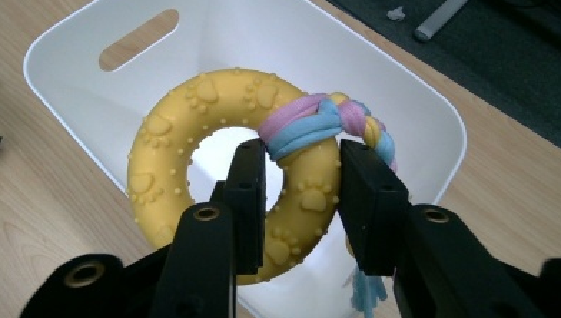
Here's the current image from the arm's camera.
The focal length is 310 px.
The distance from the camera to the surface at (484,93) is 119.6 centimeters.
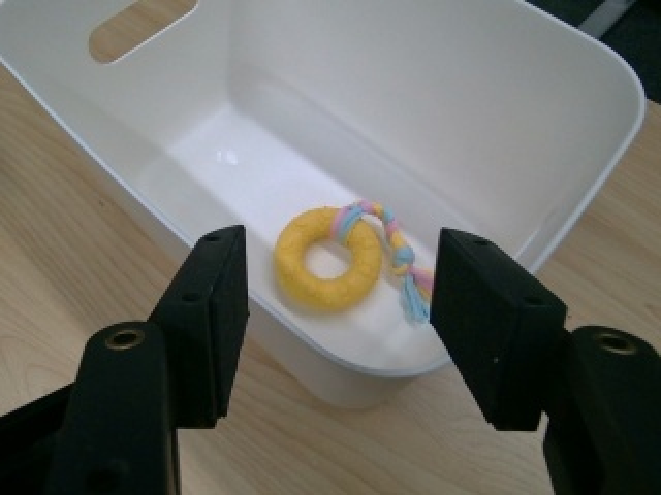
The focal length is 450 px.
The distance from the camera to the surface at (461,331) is 9.4 centimeters.
